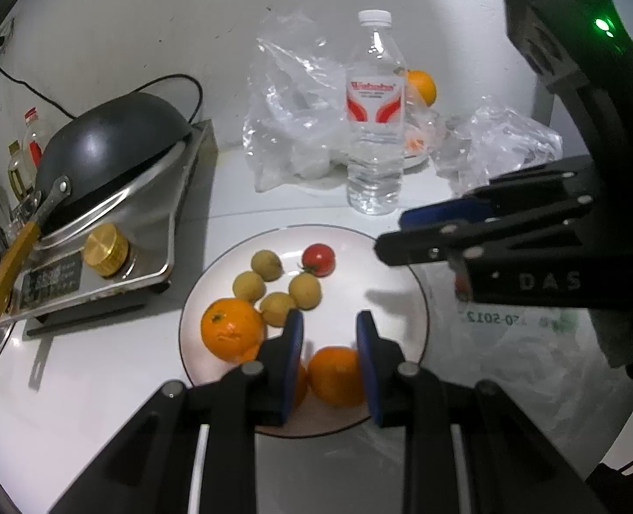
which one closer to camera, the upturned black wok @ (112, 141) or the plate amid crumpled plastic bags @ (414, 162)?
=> The upturned black wok.
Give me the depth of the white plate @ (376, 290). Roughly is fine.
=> ~8 in.
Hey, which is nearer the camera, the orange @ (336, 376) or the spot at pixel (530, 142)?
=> The orange @ (336, 376).
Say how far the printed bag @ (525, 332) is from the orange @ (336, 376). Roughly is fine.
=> ~7 in.
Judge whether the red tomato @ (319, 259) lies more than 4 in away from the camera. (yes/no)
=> Yes.
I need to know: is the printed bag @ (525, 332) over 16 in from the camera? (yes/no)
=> No.
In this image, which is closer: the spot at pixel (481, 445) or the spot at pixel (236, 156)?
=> The spot at pixel (481, 445).
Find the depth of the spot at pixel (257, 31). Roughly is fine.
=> ~15 in.
